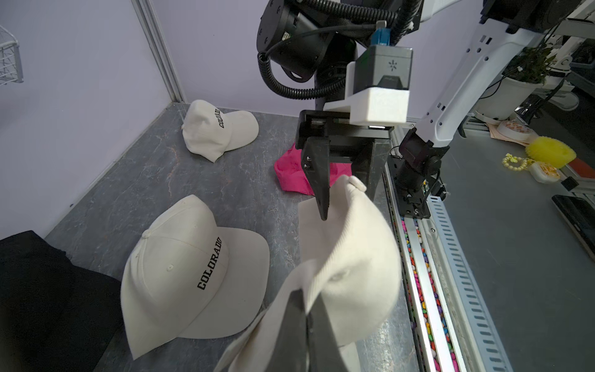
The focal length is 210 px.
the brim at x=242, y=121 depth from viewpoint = 648 millimeters
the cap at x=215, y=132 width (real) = 196 millimeters
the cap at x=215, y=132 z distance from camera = 577 millimeters
